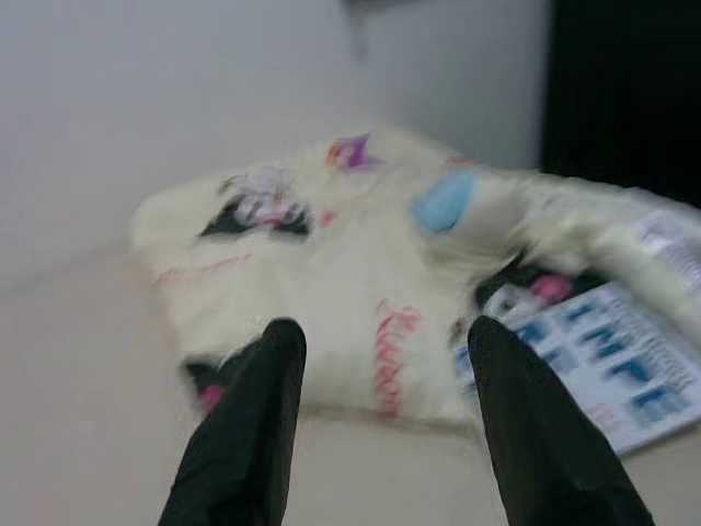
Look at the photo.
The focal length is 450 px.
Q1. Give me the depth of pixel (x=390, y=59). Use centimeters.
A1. 92.3 centimetres

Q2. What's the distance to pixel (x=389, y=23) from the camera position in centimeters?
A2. 89.0 centimetres

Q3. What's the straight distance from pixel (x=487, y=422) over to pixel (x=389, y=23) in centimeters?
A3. 94.2 centimetres

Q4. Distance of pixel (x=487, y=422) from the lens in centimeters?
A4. 9.7 centimetres

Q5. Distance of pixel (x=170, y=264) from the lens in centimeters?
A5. 67.3 centimetres

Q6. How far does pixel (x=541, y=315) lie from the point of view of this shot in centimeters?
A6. 45.9 centimetres

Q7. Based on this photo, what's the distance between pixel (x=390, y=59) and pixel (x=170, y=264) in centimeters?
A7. 60.0 centimetres

